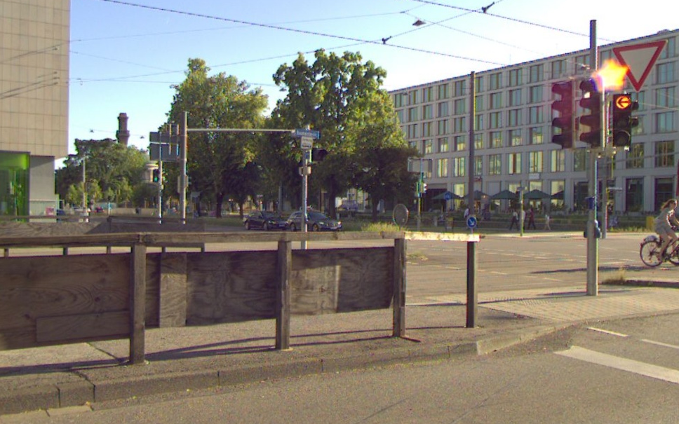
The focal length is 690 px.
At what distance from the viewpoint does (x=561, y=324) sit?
28.7 feet

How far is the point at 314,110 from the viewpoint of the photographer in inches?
2631

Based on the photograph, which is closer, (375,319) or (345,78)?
(375,319)

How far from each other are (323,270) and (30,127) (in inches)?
1369

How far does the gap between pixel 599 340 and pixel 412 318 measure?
6.64ft

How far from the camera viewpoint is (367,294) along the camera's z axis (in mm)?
7186

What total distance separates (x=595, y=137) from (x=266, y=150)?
2406 inches

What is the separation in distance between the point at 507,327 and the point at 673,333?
2.03 metres

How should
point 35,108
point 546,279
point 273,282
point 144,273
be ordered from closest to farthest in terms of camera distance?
point 144,273
point 273,282
point 546,279
point 35,108

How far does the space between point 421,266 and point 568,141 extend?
5592 mm

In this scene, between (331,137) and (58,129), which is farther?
(331,137)

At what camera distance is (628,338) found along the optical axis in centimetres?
799

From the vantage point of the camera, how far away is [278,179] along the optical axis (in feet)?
238

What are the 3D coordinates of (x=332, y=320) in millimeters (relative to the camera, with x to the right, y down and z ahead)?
(-94, 1217, 8097)

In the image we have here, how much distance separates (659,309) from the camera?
397 inches

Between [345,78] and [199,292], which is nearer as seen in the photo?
[199,292]

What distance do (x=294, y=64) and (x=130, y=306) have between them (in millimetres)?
61272

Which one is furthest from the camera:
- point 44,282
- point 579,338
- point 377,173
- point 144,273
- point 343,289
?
point 377,173

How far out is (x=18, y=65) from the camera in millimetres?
36320

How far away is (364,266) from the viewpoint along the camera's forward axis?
282 inches

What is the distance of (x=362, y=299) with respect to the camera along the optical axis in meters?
7.17

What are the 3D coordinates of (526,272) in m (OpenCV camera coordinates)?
(4.04, 1.27, 15.55)

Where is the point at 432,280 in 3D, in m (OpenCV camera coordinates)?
(1.77, 1.28, 13.63)
